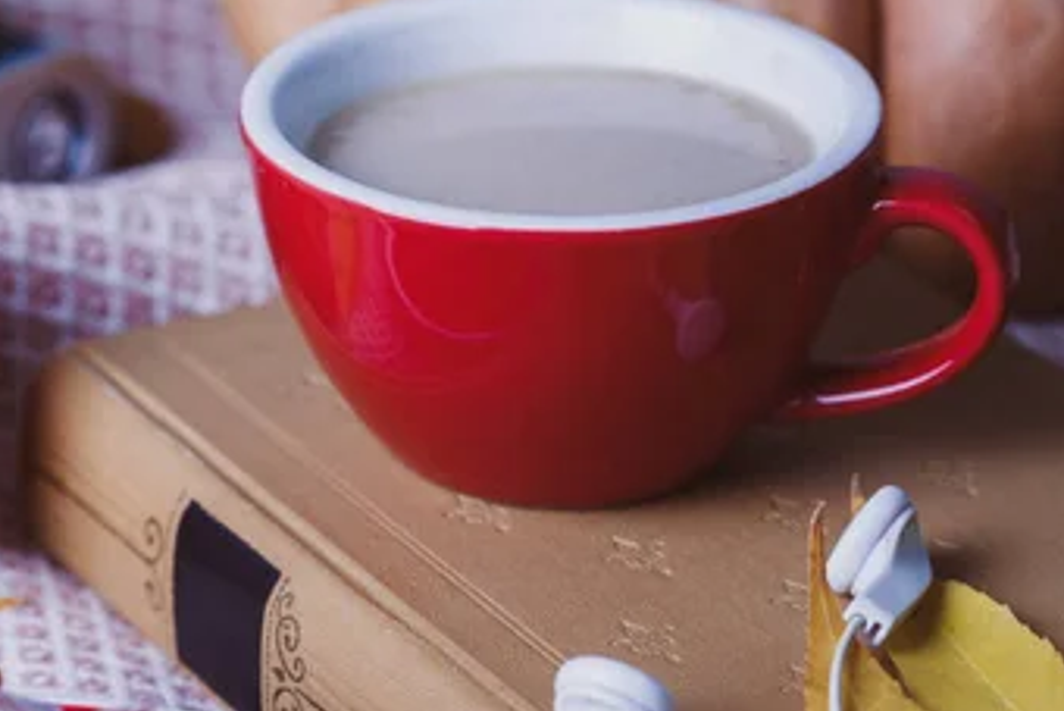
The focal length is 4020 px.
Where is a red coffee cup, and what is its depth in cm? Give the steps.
Location: (593, 292)
Edge pixels: (267, 230), (1006, 286)
Size in the image = √((1006 − 267)² + (286 − 230)²) = 741 px
Real size ≈ 11.2 cm
Distance from the camera = focal length × real size / size in the image = 4020 × 11.2 / 741 = 60.8 cm
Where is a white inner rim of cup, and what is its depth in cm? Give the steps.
Location: (558, 42)
Edge pixels: (245, 86), (871, 79)
Size in the image = √((871 − 245)² + (86 − 79)²) = 626 px
Real size ≈ 10.1 cm
Distance from the camera = focal length × real size / size in the image = 4020 × 10.1 / 626 = 64.9 cm
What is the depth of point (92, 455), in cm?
66.9
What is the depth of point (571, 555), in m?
0.612
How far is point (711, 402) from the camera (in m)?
0.612
